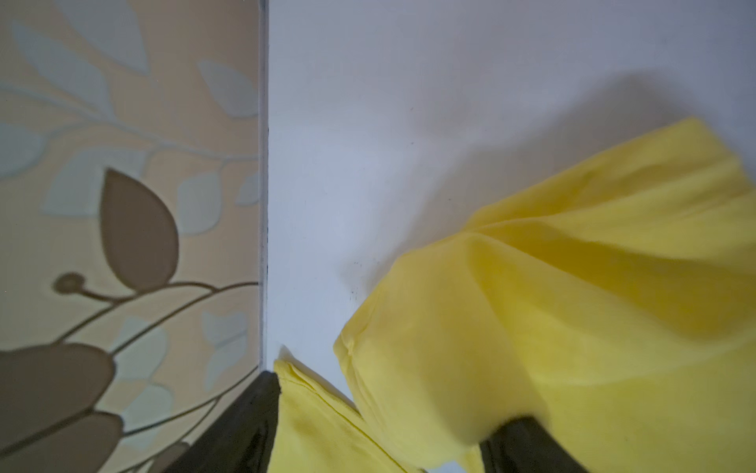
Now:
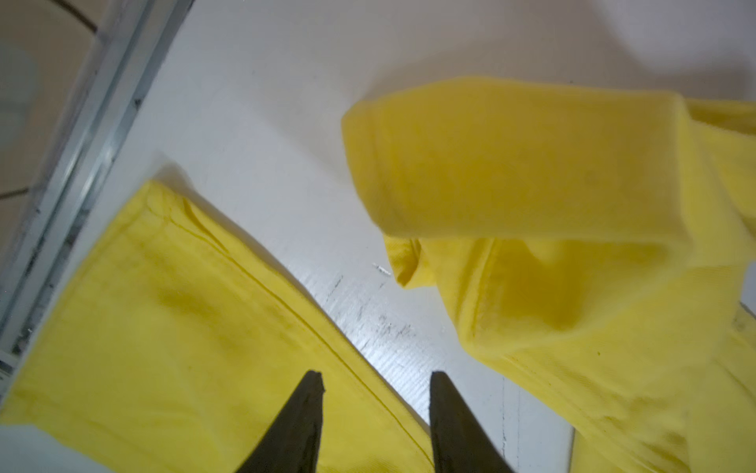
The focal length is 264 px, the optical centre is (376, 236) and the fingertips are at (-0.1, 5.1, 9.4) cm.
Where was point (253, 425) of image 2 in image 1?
out of view
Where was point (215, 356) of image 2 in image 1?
[327, 463]
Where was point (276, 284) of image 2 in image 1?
[340, 407]
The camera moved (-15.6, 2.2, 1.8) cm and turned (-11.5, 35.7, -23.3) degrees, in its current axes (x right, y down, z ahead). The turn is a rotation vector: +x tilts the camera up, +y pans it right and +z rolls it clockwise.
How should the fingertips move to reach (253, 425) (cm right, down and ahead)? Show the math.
Same point in image 1: out of view, so can't triangulate
Depth ≈ 18.2 cm
Right of the camera ≈ -8.5 cm
Down from the camera ≈ 12.2 cm
From the fingertips = (right, down, depth) - fingertips = (-8.5, 12.2, 18.2) - (-0.1, 5.1, 9.4) = (-8.4, 7.1, 8.8) cm
If I closed now, would that point be between the fingertips? no
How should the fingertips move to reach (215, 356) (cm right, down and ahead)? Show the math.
Same point in image 1: (327, 463)
Lens distortion: small
With the camera's turn undone = (327, 463) rotated by (11.5, -35.7, 23.3) degrees = (8, 385)
Parallax in x = 8 - 215 = -207 px
Pixels from centre = 8 - 376 = -368 px
Depth = (focal length * move right - pixels from centre * move ahead) / parallax = (264 * (-15.6) - (-368) * 1.8) / (-207) = (-4118.4 - (-662.4)) / (-207) = -3456 / (-207) = 16.7 cm
Right of the camera ≈ -10.2 cm
Down from the camera ≈ 7.1 cm
From the fingertips = (right, down, depth) - fingertips = (-10.2, 7.1, 16.7) - (-0.1, 5.1, 9.4) = (-10.1, 2.0, 7.3) cm
If I closed now, would that point be between the fingertips? no
